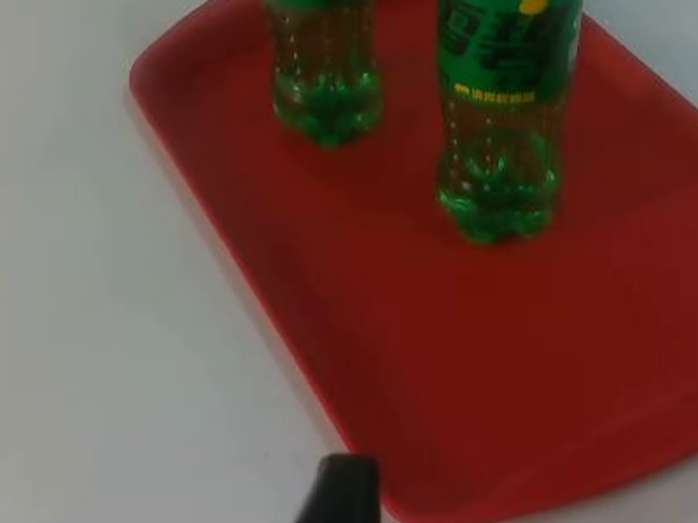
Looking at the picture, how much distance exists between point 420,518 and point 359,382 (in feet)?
0.254

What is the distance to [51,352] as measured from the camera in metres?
0.508

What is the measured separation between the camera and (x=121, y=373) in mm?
498

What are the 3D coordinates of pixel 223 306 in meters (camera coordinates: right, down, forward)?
(-0.061, 0.022, 0.520)

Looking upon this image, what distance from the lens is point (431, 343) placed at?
19.56 inches

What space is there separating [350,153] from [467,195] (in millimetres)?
90

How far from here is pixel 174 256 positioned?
0.544 m

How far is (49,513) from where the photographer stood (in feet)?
1.488

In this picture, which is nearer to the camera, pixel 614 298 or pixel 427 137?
pixel 614 298

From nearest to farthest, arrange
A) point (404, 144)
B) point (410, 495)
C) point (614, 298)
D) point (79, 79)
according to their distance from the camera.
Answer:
point (410, 495) → point (614, 298) → point (404, 144) → point (79, 79)

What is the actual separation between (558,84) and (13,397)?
0.281 metres

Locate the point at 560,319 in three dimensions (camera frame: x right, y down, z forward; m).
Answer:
(0.099, 0.027, 0.502)

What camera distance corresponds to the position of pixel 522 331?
0.499 meters

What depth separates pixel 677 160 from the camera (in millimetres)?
568

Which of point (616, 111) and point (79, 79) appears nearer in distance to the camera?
point (616, 111)

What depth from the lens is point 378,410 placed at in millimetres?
475

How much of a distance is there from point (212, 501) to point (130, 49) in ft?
1.040

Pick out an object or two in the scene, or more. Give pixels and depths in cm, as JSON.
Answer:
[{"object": "red tray", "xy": [625, 320], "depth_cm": 50.0}]
